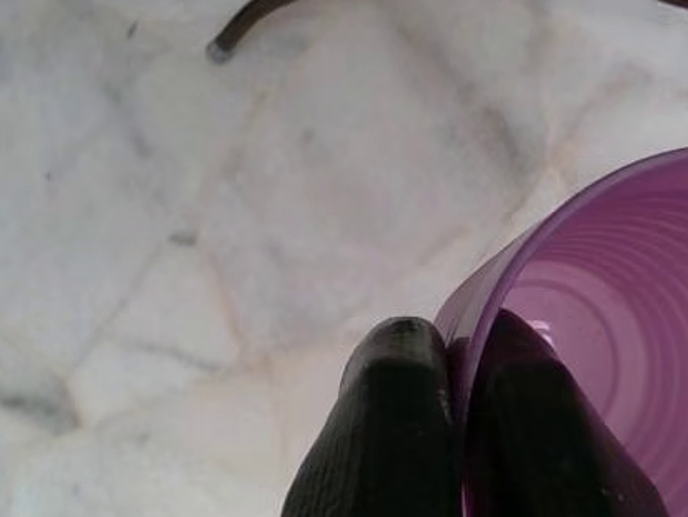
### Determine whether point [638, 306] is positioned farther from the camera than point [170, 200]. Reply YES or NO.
NO

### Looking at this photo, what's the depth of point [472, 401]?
7.1 centimetres

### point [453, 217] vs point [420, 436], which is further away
Point [453, 217]

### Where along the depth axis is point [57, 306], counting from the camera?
82.1 centimetres

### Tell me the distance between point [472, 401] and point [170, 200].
78.7 centimetres

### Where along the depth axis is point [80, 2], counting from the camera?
91.1 centimetres

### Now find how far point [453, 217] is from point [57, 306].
47.8 centimetres

